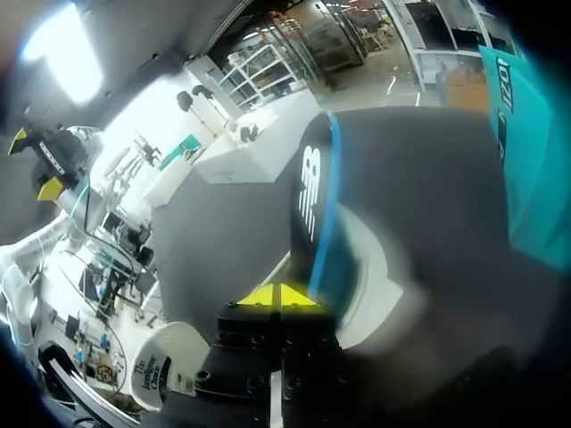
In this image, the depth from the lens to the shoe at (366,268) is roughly 18.5 cm.
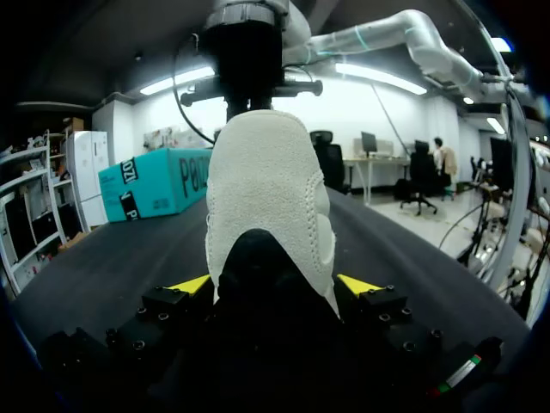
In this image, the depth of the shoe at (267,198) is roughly 8.5 cm.
